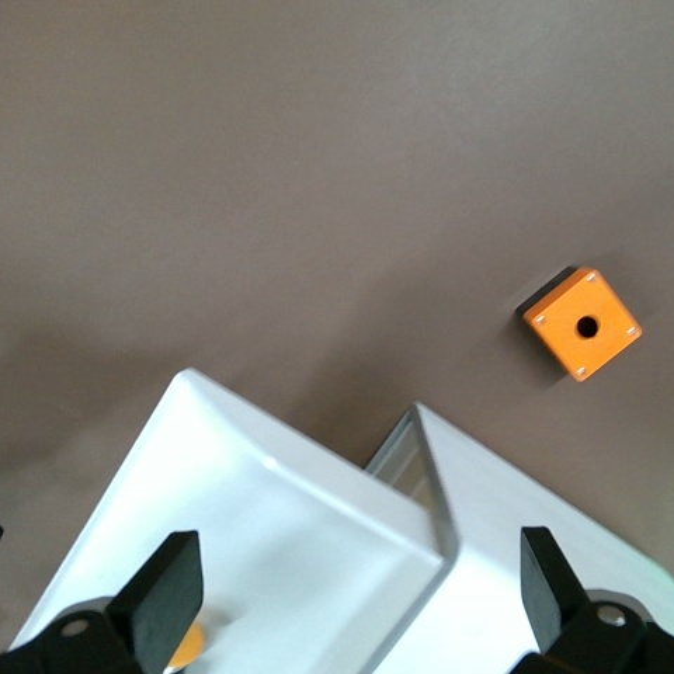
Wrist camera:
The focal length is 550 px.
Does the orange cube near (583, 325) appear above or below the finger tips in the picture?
above
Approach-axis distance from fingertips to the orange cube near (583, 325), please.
339 mm
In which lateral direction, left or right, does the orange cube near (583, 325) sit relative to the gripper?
right
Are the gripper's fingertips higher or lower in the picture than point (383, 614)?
higher
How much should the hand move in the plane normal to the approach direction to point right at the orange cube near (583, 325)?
186 mm right, 34 mm up
